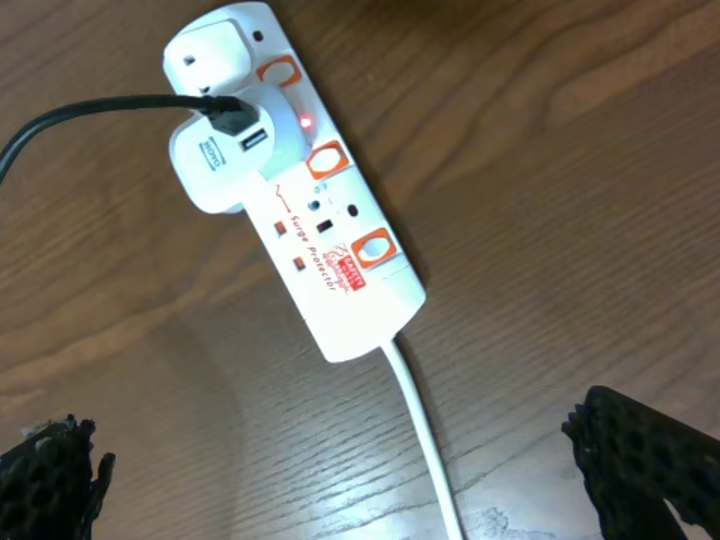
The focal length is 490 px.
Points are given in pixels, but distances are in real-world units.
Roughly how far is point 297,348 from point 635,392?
0.620 feet

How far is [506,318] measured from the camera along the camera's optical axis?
282 millimetres

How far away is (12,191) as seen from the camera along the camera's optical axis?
30.9cm

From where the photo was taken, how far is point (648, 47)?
26.7cm

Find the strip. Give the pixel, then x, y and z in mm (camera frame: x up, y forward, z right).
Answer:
(333,240), at (16, 261, -15)

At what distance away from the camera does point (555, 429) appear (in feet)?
0.931

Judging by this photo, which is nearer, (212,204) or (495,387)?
(212,204)

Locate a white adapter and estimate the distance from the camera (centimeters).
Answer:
(210, 158), 23.1 centimeters

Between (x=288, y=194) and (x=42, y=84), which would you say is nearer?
(x=288, y=194)

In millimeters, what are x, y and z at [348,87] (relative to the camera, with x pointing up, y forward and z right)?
(105, 280, -7)

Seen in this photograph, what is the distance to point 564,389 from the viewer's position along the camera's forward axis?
28.2cm

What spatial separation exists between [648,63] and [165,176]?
27.9cm

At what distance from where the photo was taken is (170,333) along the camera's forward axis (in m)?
0.305

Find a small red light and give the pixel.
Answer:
(306, 119)

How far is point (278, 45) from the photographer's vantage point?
10.25 inches

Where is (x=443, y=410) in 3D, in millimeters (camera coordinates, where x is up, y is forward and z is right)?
(-82, 290, 48)

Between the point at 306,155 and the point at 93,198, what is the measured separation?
15.9 centimetres

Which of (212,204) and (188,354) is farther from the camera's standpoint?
(188,354)

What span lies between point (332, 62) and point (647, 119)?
172mm

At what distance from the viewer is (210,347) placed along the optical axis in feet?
0.993
